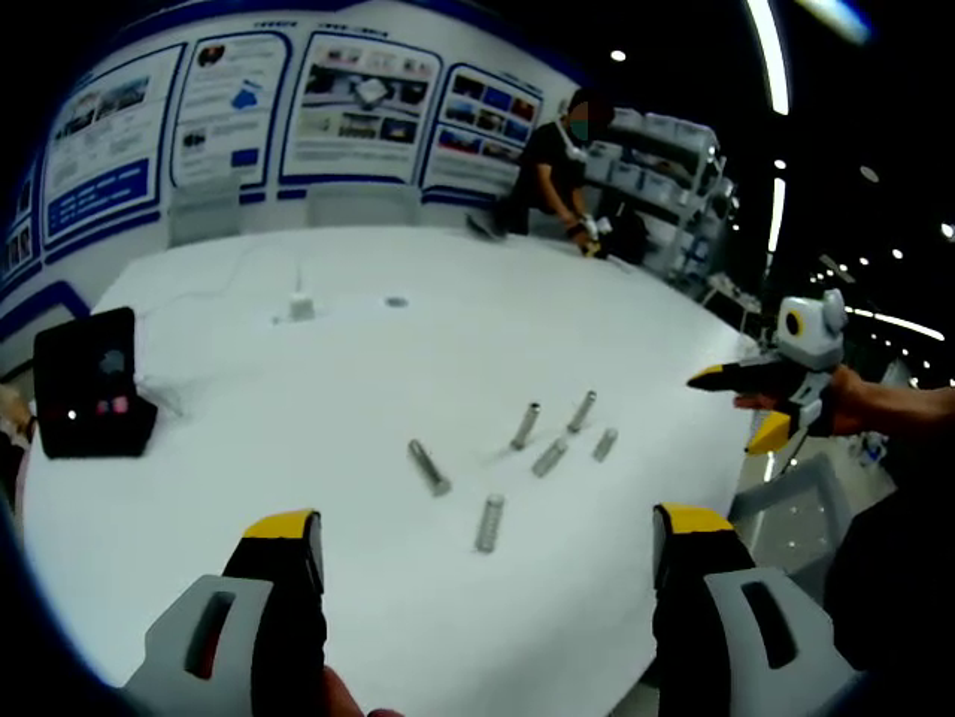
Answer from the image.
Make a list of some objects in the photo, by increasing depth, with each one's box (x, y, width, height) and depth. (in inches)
- metal bolt: [409, 439, 42, 58], 10.1 in
- metal bolt: [476, 494, 28, 59], 10.2 in
- metal bolt: [510, 403, 30, 48], 12.7 in
- metal bolt: [531, 438, 36, 40], 12.8 in
- metal bolt: [592, 429, 26, 33], 13.6 in
- gray chair: [306, 182, 115, 45], 33.3 in
- white storage bin: [674, 120, 42, 34], 58.4 in
- white storage bin: [643, 114, 33, 26], 65.4 in
- white storage bin: [610, 108, 33, 23], 72.1 in
- blue white poster: [422, 64, 120, 132], 76.1 in
- white storage bin: [637, 170, 43, 41], 77.4 in
- white storage bin: [610, 161, 32, 33], 84.3 in
- white storage bin: [585, 142, 37, 42], 88.8 in

